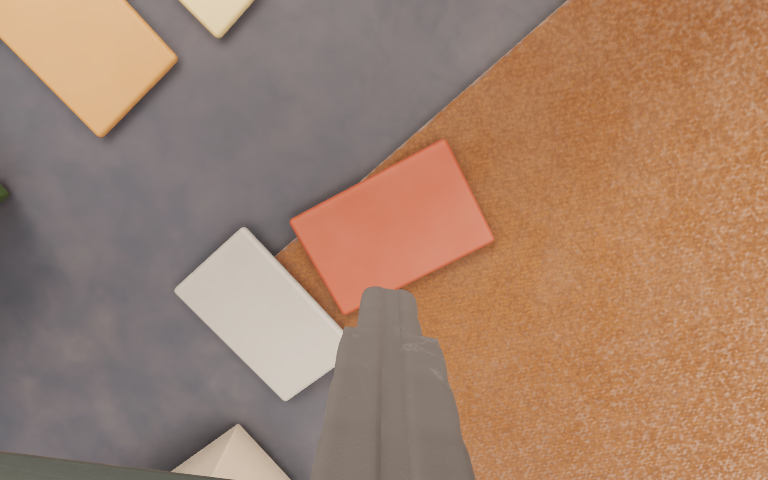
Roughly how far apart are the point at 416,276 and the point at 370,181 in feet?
0.28

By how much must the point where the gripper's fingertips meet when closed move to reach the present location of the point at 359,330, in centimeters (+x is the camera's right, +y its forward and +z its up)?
(-0.8, -4.9, 0.3)

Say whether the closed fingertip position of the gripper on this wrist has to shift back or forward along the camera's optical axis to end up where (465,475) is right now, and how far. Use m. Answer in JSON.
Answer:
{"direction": "back", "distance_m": 0.110}

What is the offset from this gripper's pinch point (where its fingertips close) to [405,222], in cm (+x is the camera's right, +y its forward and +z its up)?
(1.6, 18.7, 4.5)

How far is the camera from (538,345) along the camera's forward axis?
0.42m

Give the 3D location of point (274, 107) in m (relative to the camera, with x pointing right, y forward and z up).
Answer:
(-0.087, 0.393, 0.105)

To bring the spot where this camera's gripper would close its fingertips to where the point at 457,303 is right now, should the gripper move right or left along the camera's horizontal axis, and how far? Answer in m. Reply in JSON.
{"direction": "right", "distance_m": 0.061}

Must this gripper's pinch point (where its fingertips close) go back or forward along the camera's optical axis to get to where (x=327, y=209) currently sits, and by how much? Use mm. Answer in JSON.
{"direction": "forward", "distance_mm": 185}

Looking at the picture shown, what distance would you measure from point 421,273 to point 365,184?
8.5cm

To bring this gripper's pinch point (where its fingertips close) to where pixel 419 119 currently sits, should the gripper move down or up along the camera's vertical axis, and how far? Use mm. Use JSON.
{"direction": "up", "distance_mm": 127}

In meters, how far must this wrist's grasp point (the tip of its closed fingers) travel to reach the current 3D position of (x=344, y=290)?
0.20

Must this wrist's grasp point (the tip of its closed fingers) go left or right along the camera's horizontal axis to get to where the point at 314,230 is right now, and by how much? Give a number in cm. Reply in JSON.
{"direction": "left", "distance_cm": 5.6}

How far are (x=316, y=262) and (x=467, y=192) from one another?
0.13 m

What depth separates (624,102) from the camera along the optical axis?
1.238ft

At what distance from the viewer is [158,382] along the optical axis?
0.45 m

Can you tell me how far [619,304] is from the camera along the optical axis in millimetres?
415

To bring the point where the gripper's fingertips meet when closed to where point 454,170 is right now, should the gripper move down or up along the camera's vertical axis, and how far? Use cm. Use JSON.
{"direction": "up", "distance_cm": 8.5}

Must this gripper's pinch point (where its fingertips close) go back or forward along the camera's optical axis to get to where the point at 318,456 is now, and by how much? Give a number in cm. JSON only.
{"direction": "back", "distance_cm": 11.0}

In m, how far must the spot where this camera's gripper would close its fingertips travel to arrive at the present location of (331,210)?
0.20

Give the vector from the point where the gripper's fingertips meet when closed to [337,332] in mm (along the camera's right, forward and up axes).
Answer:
(-39, 206, -45)
